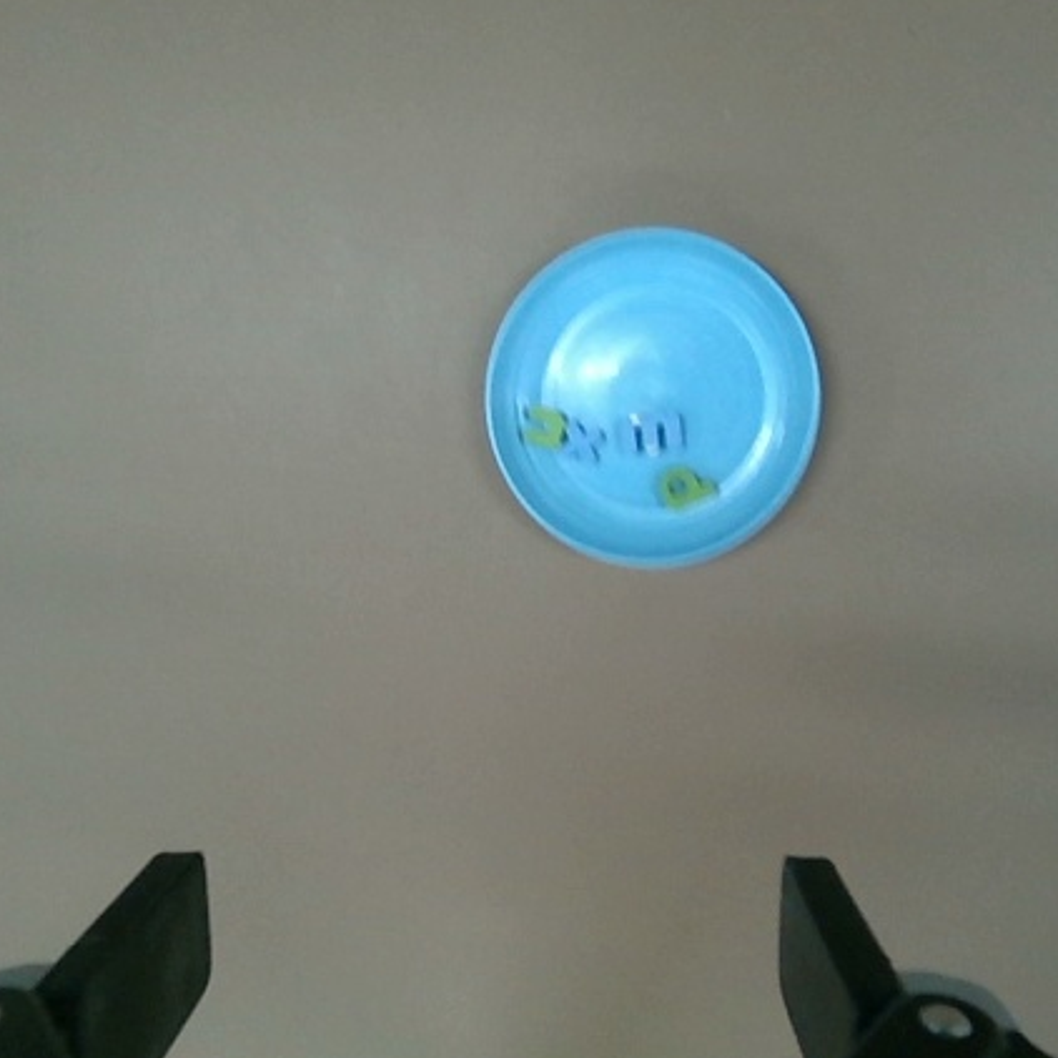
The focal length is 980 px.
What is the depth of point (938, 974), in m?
0.632
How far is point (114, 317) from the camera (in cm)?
65.6
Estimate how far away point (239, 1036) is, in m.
0.720
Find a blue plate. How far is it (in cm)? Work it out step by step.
Pixel: (655, 372)
Edge pixels: (654, 229), (654, 565)
Apparent size = 565 - 229 = 336 px
True size: about 20.1 cm
Depth = focal length * true size / apparent size = 980 * 20.1 / 336 = 58.6 cm
